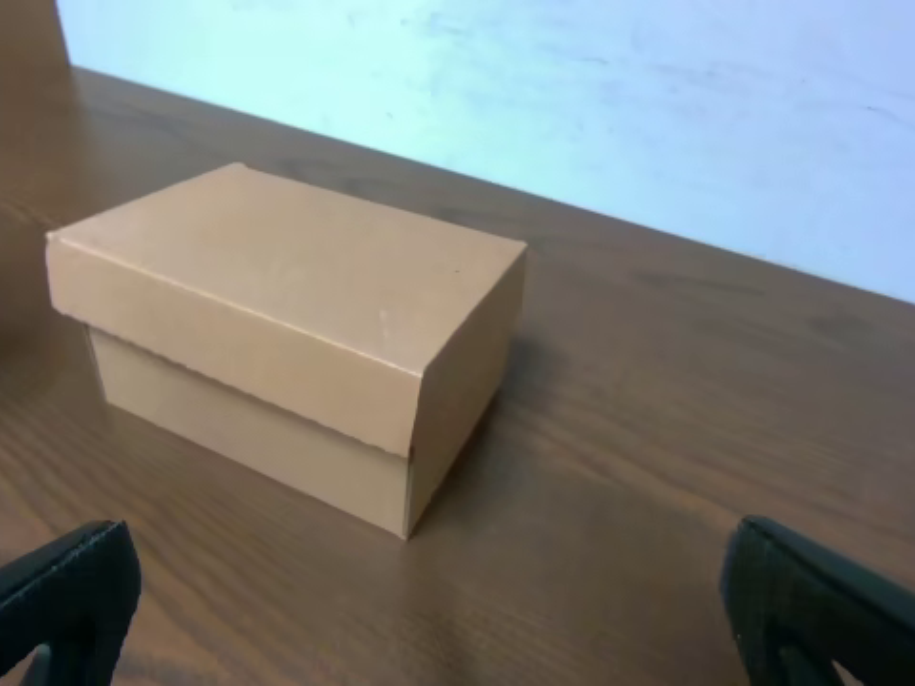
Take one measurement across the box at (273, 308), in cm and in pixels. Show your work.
True size ≈ 15.3 cm
Edges: (212, 448), (325, 190)
Apparent size = sqrt((325 - 212)^2 + (448 - 190)^2) = 282 px
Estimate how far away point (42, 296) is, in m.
0.43
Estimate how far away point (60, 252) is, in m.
0.28
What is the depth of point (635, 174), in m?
0.58
